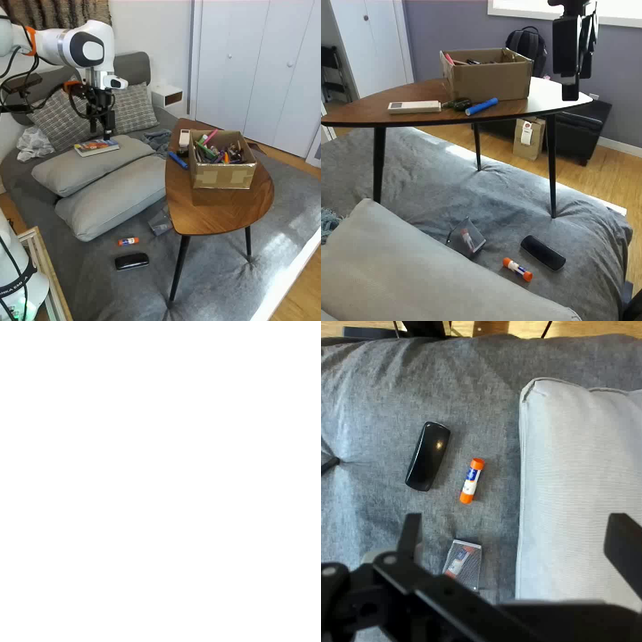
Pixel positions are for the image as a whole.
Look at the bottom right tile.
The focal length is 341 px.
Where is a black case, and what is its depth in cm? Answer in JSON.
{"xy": [428, 455], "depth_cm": 76.4}
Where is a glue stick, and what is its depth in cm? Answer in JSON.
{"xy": [471, 481], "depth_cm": 75.2}
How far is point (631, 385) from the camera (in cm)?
76.4
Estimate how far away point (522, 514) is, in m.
0.663
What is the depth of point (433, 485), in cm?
79.5
